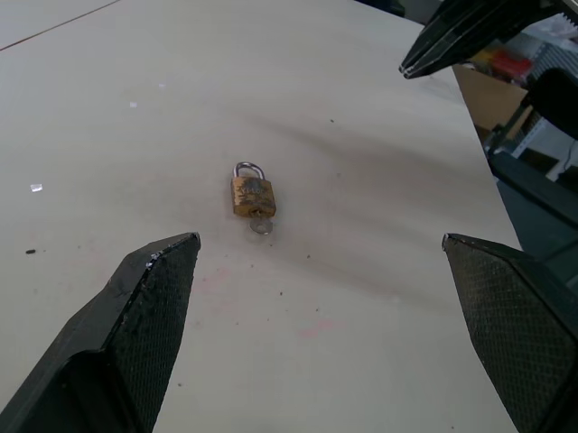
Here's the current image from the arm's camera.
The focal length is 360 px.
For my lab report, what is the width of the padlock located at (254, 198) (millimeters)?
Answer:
22 mm
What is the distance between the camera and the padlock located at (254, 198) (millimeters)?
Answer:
192 mm
